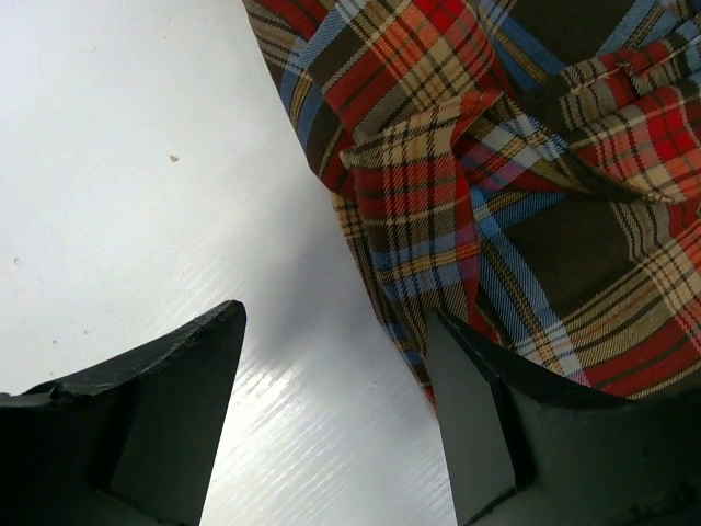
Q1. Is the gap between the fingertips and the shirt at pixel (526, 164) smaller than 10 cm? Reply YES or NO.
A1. YES

